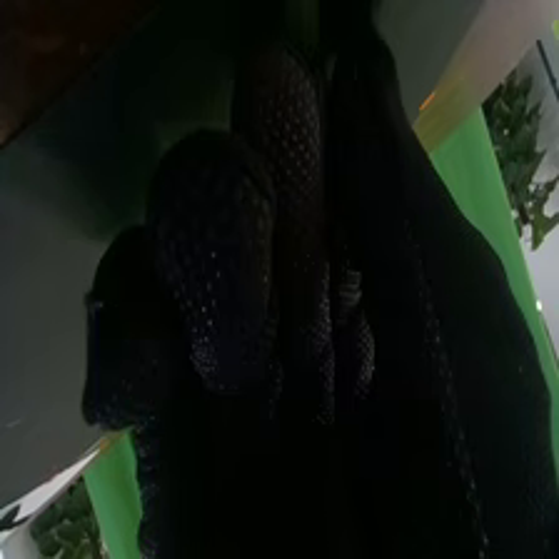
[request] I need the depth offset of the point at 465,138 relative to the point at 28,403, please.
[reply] Around 1009 mm deeper.
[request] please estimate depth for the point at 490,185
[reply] It's about 1155 mm away.
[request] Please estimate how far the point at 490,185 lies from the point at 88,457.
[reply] Looks like 1409 mm.
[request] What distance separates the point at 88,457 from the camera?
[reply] Roughly 374 mm from the viewpoint.
